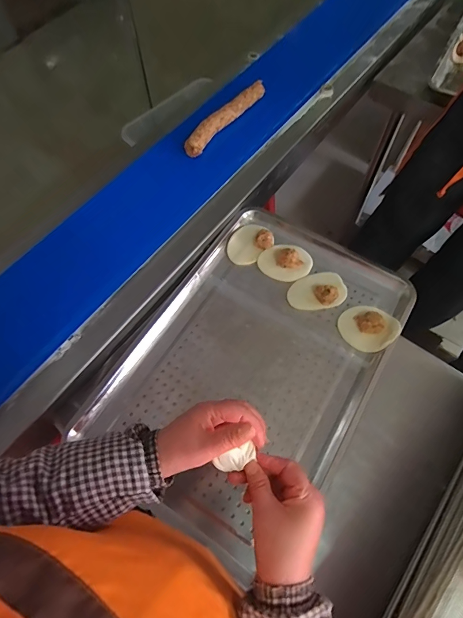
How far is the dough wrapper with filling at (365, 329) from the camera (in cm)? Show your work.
Endpoints: (337, 329), (401, 329)
Real size ≈ 11.6 cm
Size in the image = 401 - 337 = 64 px
Focal length ≈ 360 px
Distance from the camera = focal length × real size / size in the image = 360 × 11.6 / 64 = 65.2 cm
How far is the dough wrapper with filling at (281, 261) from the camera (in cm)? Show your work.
Endpoints: (256, 263), (312, 263)
Real size ≈ 11.2 cm
Size in the image = 312 - 256 = 56 px
Distance from the camera = focal length × real size / size in the image = 360 × 11.2 / 56 = 72.0 cm
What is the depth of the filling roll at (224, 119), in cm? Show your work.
Endpoints: (185, 152), (261, 81)
Real size ≈ 23.9 cm
Size in the image = √((261 - 185)² + (152 - 81)²) = 104 px
Distance from the camera = focal length × real size / size in the image = 360 × 23.9 / 104 = 82.7 cm
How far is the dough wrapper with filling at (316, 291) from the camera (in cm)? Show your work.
Endpoints: (286, 298), (346, 287)
Real size ≈ 11.7 cm
Size in the image = √((346 - 286)² + (298 - 287)²) = 61 px
Distance from the camera = focal length × real size / size in the image = 360 × 11.7 / 61 = 69.0 cm
